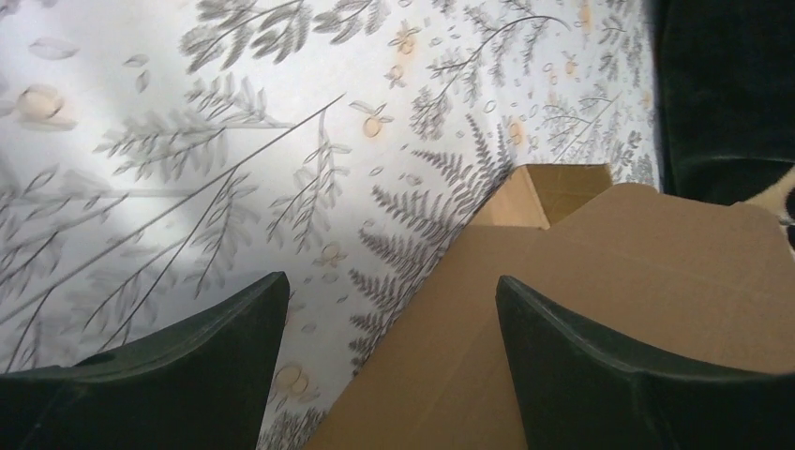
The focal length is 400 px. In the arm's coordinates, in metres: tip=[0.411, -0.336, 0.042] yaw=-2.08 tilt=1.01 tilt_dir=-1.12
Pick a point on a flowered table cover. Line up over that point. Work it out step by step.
Flowered table cover: pixel (244, 138)
Where the gripper would land: (344, 267)
Offset right in the picture ≈ -0.042 m
Offset up in the picture ≈ 0.051 m
Picture right, in the arm's axes = (cos(yaw), sin(yaw)) = (cos(-2.08), sin(-2.08)) = (-0.487, -0.873)
Picture up, in the arm's axes = (-sin(yaw), cos(yaw)) = (0.873, -0.487)
Move = offset right × picture right + offset up × picture up = -0.042 × (-0.487, -0.873) + 0.051 × (0.873, -0.487) = (0.065, 0.012) m
Goal = tip + move = (0.411, -0.336) + (0.065, 0.012) = (0.476, -0.324) m
Length of the move = √(0.065² + 0.012²) = 0.066 m
Lined up already (within 0.02 m)? 0.066 ≥ 0.02, so no
